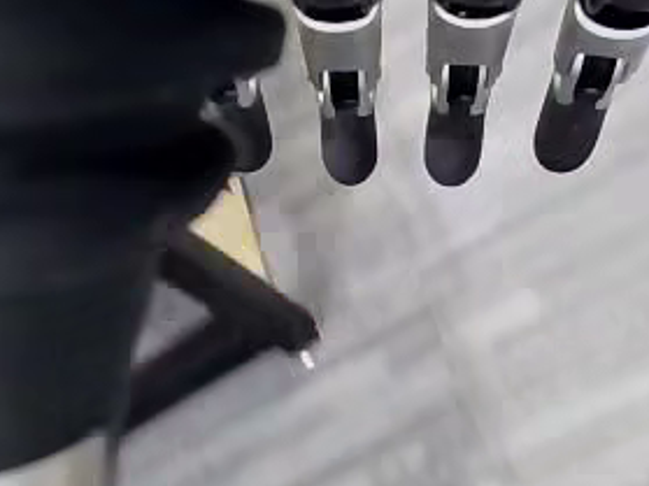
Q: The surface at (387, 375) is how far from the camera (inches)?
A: 27.7
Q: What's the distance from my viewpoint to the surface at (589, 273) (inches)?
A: 25.7
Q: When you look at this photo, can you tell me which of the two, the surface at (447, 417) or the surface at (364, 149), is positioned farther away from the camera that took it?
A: surface at (447, 417)
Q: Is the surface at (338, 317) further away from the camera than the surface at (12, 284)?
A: yes
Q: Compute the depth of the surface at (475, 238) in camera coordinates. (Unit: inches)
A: 28.3
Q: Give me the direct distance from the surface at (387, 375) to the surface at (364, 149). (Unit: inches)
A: 21.7
